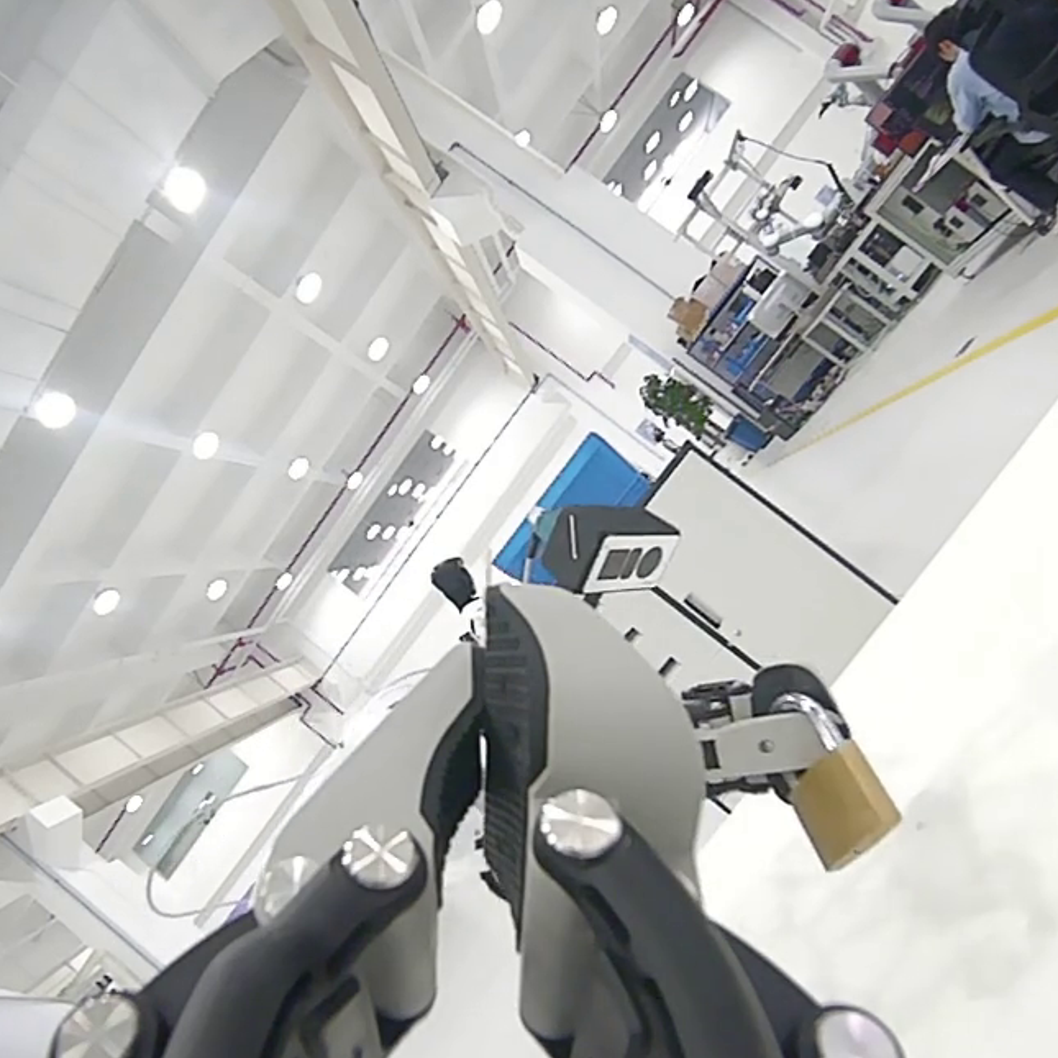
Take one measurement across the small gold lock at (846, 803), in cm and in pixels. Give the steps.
Actual span ~ 3.7 cm
Endpoints: (804, 829), (879, 783)
Apparent span = sqrt((879 - 804)**2 + (829 - 783)**2) = 88 px
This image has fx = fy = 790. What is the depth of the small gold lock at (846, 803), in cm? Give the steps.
Depth = focal length * actual span / apparent span = 790 * 3.7 / 88 = 33.2 cm
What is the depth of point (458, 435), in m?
6.39
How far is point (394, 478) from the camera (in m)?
6.43
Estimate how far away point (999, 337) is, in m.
3.71
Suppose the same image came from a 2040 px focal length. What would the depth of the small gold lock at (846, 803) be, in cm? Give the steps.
Depth = focal length * actual span / apparent span = 2040 * 3.7 / 88 = 85.8 cm
